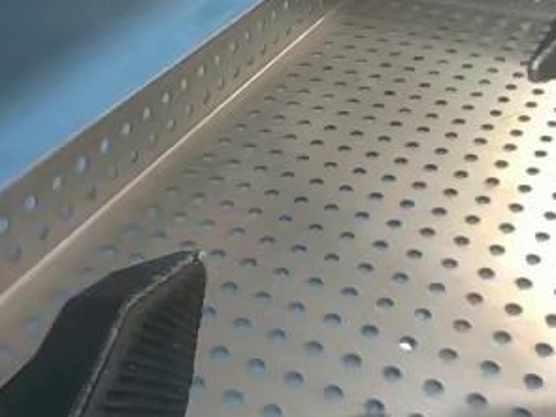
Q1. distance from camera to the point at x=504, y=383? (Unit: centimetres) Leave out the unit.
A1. 23.6

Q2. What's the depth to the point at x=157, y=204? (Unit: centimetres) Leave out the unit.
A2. 33.5

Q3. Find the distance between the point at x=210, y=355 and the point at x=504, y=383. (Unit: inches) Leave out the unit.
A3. 4.0

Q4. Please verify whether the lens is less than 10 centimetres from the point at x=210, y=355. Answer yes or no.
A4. No

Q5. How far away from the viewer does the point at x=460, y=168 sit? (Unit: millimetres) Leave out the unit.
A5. 330

